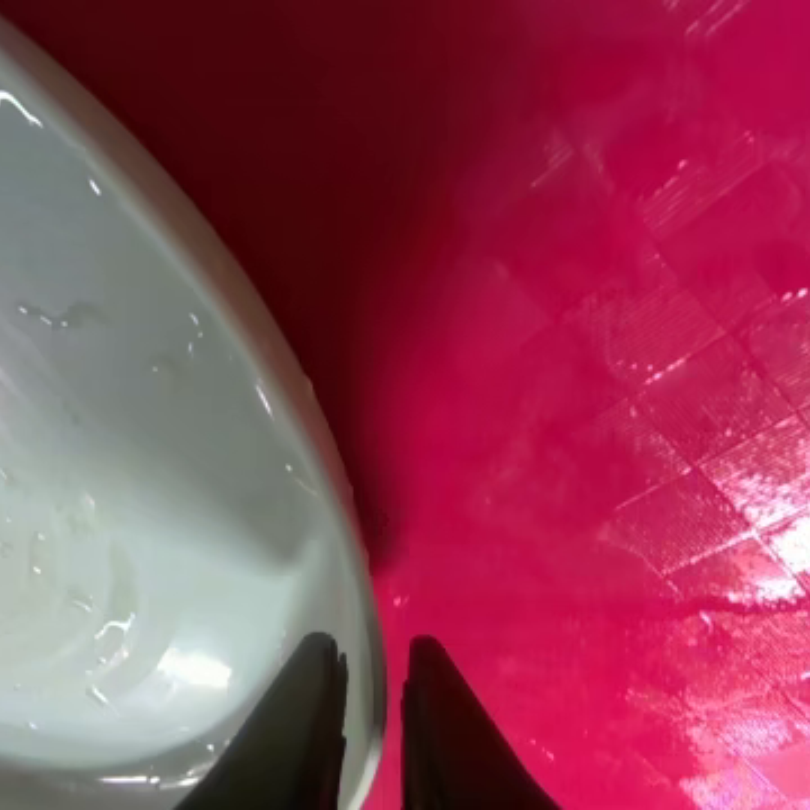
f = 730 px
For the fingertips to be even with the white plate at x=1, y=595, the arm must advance 2.6 cm.
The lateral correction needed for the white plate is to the left.
